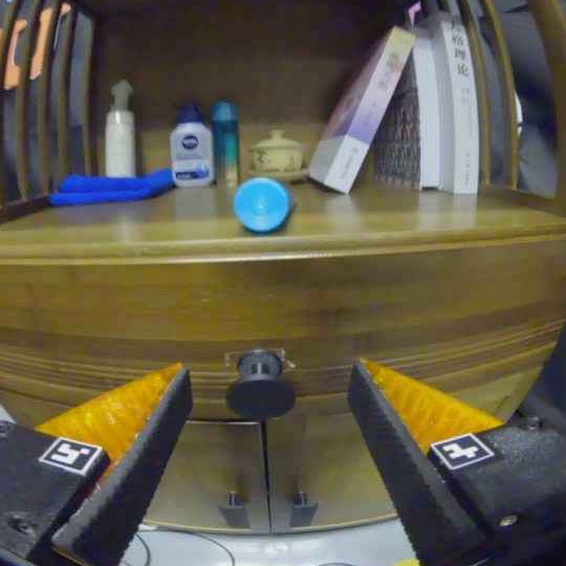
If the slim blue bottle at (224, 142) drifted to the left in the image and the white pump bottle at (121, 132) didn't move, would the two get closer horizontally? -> Yes.
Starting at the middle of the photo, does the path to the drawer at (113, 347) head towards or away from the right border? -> Away from.
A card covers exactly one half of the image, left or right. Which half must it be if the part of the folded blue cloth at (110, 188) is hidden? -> Left.
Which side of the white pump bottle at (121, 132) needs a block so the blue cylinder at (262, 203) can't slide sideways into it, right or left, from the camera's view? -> Right.
